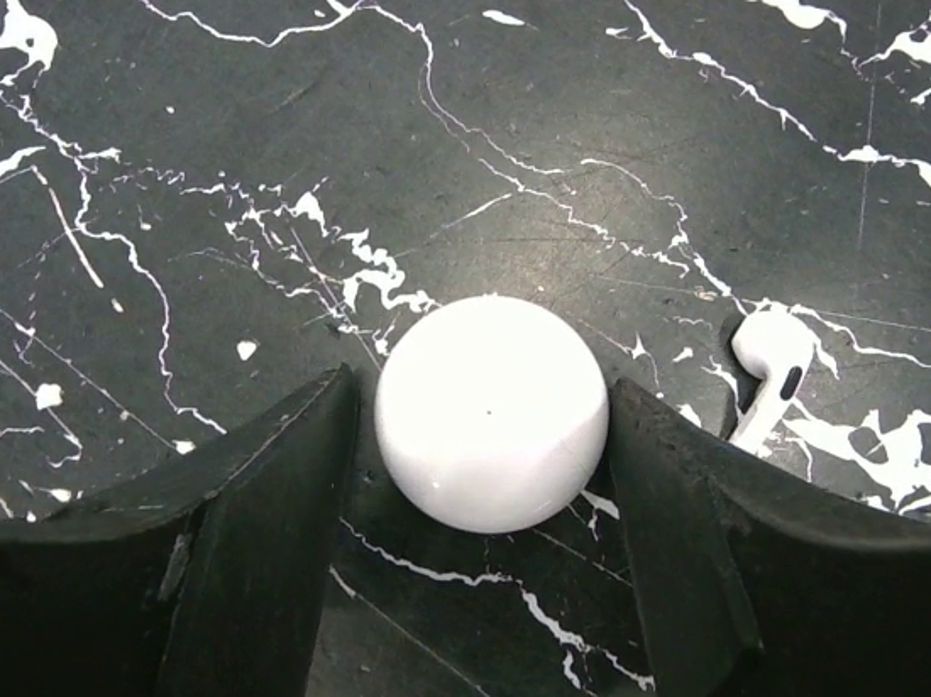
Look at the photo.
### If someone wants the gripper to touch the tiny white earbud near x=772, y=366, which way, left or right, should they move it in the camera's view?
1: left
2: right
2

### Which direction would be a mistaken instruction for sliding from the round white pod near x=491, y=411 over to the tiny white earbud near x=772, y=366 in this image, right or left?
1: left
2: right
1

